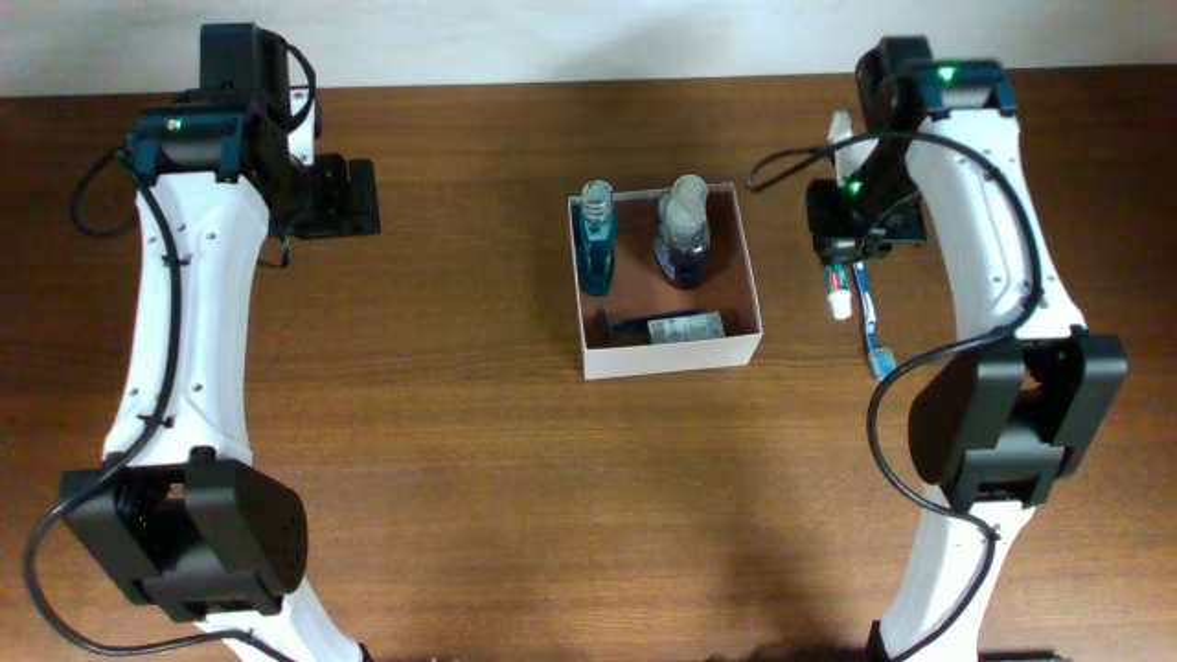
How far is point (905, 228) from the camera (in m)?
0.768
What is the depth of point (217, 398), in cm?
46.2
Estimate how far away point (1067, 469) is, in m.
0.547
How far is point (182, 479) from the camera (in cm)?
47.2
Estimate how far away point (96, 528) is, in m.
0.440
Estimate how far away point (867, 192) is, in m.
0.724
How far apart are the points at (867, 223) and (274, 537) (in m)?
0.543
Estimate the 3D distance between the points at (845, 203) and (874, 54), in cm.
12.8
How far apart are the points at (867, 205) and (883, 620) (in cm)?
35.1
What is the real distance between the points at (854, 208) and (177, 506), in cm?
57.7
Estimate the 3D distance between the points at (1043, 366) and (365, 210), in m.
0.536
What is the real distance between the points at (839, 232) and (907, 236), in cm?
6.5
